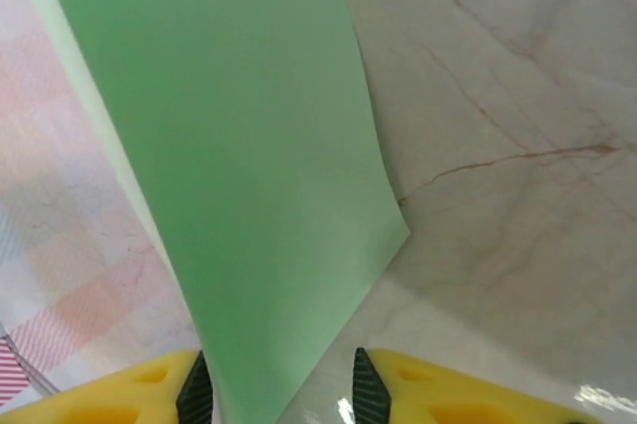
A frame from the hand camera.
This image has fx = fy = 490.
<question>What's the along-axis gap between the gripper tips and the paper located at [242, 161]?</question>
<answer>1.2 cm</answer>
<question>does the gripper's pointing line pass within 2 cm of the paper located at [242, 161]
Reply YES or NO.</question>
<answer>NO</answer>
